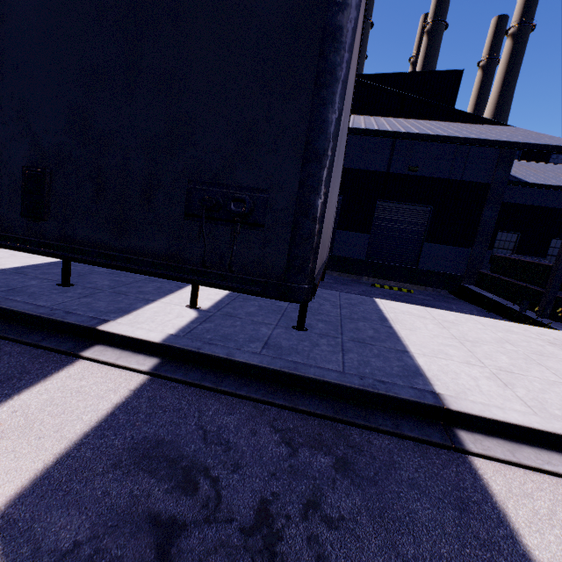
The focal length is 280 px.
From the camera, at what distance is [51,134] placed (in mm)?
1931

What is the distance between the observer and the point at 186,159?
1.78 metres

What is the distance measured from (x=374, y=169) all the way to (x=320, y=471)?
1608 centimetres

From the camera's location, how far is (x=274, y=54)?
1.63 meters

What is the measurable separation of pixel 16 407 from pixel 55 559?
1.80 metres

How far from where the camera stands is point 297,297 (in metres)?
1.77

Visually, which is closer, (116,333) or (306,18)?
(306,18)

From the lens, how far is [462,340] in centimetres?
602

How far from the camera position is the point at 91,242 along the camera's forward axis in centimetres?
196

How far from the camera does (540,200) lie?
64.2 feet

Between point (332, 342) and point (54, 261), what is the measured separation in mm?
7808

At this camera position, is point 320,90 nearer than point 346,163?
Yes

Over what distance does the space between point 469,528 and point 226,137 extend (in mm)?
3554

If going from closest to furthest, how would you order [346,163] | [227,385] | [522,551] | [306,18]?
[306,18] < [522,551] < [227,385] < [346,163]

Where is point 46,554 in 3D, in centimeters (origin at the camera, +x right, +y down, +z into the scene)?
(-150, 175, 180)

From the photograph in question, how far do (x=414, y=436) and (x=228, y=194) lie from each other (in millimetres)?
3322

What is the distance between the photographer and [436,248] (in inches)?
626

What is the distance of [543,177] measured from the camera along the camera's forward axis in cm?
1549

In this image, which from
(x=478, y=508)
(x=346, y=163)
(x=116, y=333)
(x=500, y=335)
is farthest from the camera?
(x=346, y=163)

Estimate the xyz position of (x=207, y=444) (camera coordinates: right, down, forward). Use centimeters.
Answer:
(-73, 163, 279)

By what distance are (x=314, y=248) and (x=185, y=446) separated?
7.74 ft

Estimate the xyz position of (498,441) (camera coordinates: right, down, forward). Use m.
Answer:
(2.58, 1.90, 3.33)

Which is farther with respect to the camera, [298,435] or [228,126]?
[298,435]
